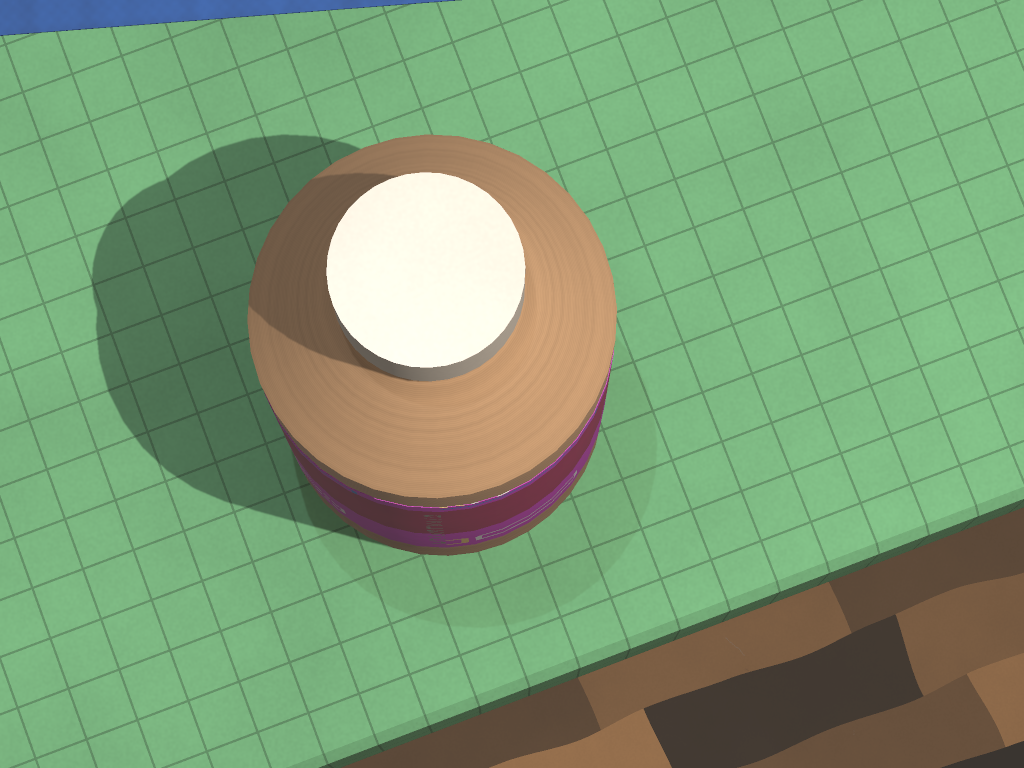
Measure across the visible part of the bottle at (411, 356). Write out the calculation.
Real span ≈ 5.9 cm
Opposite edges: (279, 423), (606, 259)
Span in pixels = √((606 − 279)² + (423 − 259)²) = 366 px
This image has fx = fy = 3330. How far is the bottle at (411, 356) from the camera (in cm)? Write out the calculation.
Distance from the camera = focal length × real span ÷ span in pixels = 3330 × 5.9 ÷ 366 = 53.7 cm
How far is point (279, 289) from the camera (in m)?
0.53
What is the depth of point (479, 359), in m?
0.51
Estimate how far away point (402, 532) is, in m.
0.59
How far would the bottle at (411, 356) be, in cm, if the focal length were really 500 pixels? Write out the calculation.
Distance from the camera = focal length × real span ÷ span in pixels = 500 × 5.9 ÷ 366 = 8.1 cm
